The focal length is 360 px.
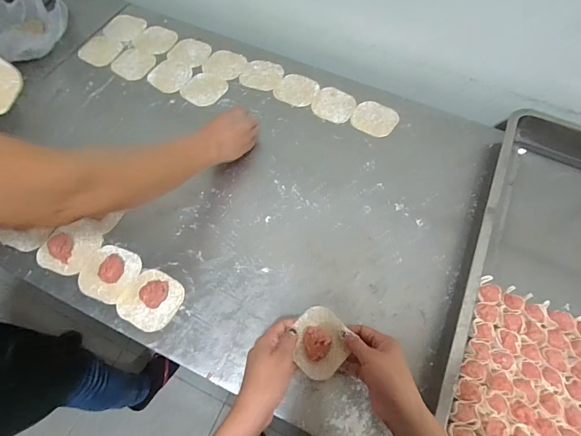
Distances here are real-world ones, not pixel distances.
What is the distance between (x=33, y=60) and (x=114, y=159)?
1.768ft

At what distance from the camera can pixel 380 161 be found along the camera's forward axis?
0.632 metres

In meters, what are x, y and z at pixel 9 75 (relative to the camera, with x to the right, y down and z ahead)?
(-0.395, -0.201, 0.497)

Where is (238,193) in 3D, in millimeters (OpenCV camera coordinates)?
(-87, -41, 595)

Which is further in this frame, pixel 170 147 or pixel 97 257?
pixel 97 257

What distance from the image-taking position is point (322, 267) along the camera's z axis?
0.541m

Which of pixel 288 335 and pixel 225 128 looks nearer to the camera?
pixel 288 335

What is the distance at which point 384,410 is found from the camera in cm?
38.3

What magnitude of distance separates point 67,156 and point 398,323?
0.453 meters

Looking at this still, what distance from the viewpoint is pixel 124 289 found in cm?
51.2

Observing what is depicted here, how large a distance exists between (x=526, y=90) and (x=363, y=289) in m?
0.486

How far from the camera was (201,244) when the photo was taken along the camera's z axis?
0.552 m

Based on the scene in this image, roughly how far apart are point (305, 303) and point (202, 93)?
450mm

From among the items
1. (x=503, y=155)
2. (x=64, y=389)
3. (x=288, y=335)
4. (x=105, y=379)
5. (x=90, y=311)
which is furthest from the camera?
(x=105, y=379)

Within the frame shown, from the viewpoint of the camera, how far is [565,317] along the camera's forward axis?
485 millimetres

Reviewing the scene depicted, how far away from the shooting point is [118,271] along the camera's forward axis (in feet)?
1.677

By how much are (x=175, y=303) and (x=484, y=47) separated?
2.307 ft

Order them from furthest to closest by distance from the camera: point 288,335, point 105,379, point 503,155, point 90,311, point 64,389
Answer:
1. point 105,379
2. point 64,389
3. point 503,155
4. point 90,311
5. point 288,335

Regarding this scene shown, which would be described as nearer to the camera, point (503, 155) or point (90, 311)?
point (90, 311)

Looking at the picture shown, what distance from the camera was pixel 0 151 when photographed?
0.959 ft

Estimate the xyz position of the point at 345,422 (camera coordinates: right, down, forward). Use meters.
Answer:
(0.069, 0.256, 0.446)

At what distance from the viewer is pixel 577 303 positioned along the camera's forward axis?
0.736 metres

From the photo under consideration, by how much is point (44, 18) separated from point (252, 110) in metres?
0.465
